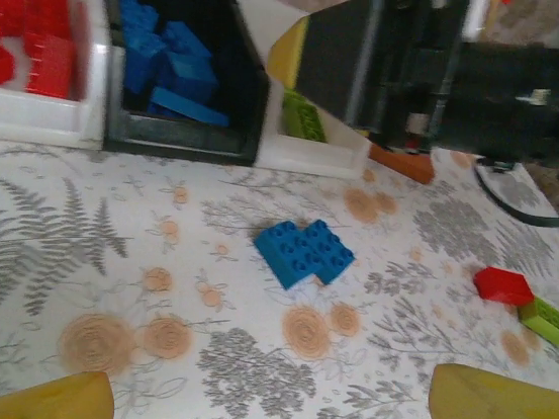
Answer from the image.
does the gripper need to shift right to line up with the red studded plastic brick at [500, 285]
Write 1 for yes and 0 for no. 1
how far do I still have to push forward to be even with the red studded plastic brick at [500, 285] 11.3 in.
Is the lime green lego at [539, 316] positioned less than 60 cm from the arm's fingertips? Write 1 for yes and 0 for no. 1
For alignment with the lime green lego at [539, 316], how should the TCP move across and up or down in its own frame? Right by 11.6 in and down by 7.2 in.
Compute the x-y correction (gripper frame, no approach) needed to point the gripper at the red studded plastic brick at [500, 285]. Right by 9.9 in and down by 5.9 in.
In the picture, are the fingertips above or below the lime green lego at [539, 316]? Below.
